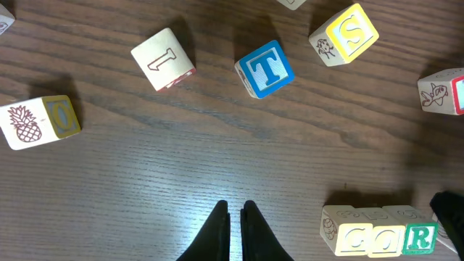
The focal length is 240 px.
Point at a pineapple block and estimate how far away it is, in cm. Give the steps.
Position in the image: (40, 119)
Edge pixels: (33, 99), (44, 143)
Size in the image = √((44 - 33)² + (143 - 99)²) = 45 px
Physical size ≈ 2.9 cm
Depth = focal length × physical size / size in the image = 240 × 2.9 / 45 = 15.5 cm
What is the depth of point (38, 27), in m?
0.169
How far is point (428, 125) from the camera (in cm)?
21.3
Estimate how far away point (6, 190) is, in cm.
18.8
